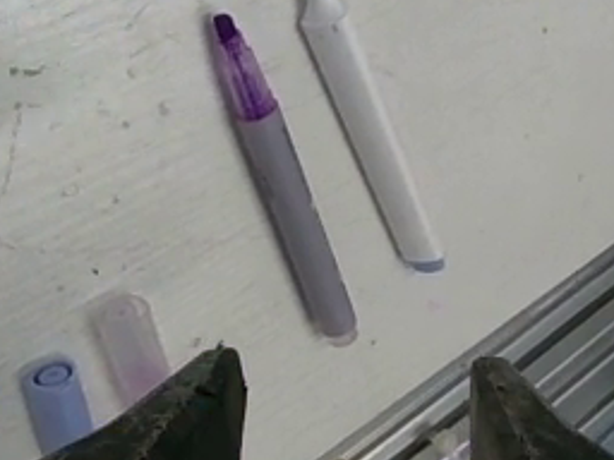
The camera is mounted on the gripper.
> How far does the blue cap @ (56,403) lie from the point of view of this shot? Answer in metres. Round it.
The z-distance from the camera to the blue cap @ (56,403) is 0.22 metres.
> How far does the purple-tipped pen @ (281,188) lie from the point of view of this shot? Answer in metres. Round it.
The z-distance from the camera to the purple-tipped pen @ (281,188) is 0.24 metres.
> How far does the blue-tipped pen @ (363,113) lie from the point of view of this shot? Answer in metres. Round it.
The z-distance from the camera to the blue-tipped pen @ (363,113) is 0.25 metres.
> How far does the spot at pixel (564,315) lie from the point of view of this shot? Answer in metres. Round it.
The z-distance from the camera to the spot at pixel (564,315) is 0.37 metres.
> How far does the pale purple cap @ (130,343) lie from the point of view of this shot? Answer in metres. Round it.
The z-distance from the camera to the pale purple cap @ (130,343) is 0.23 metres.
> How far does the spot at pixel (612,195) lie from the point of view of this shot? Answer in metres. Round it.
The z-distance from the camera to the spot at pixel (612,195) is 0.34 metres.
